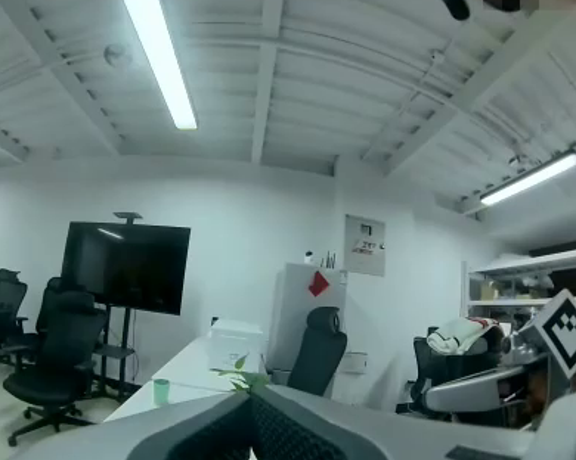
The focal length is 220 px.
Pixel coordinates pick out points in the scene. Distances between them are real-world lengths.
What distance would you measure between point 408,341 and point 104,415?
3038mm

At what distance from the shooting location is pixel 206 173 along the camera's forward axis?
7.900ft

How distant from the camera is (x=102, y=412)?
1033 millimetres

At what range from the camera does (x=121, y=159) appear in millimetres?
2269

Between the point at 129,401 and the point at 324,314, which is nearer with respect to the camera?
the point at 129,401

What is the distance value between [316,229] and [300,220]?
0.656 feet

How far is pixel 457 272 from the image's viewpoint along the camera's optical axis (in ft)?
8.992

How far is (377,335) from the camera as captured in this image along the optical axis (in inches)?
80.04

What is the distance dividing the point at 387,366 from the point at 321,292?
1224 millimetres

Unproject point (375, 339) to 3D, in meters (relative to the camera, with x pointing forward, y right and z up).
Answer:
(2.016, 0.917, -1.058)

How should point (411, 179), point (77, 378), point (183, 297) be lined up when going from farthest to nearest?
point (411, 179) > point (183, 297) > point (77, 378)

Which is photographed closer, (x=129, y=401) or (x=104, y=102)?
(x=129, y=401)

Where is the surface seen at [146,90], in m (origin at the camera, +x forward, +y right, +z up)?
(1.709, -1.214, 1.359)

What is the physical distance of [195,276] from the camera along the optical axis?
203.8cm

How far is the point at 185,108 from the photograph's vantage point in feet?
4.878

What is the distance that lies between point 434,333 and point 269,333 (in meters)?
1.395

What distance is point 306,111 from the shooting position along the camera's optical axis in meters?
2.055

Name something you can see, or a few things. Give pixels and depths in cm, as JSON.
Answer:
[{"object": "cup", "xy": [161, 388], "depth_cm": 58.7}]
